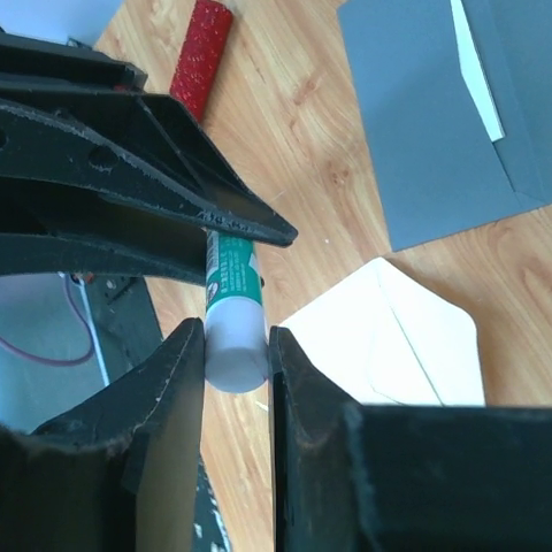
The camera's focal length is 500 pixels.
Question: Which of the two, the glue stick or the grey envelope seen at (460,181), is further from the camera?
Answer: grey envelope

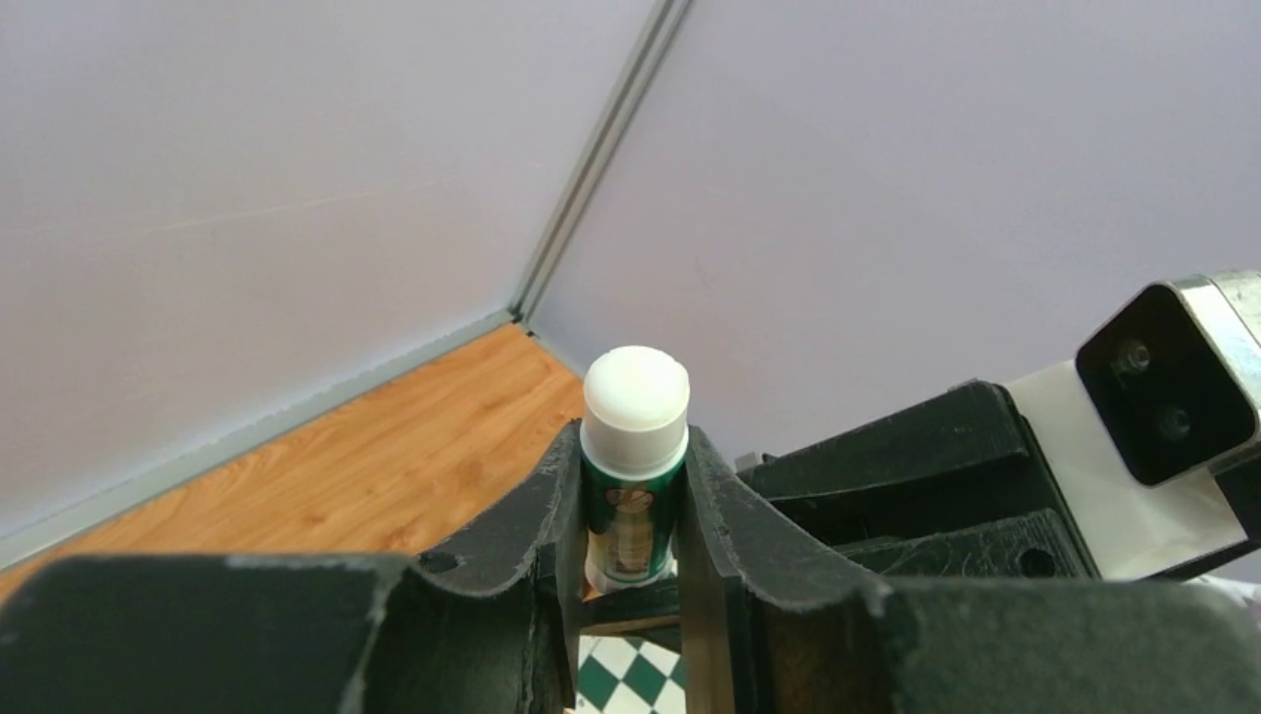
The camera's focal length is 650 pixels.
Question: Which of the two, the white strip seen at (159,479) or the green glue stick, is further from the camera?
Answer: white strip

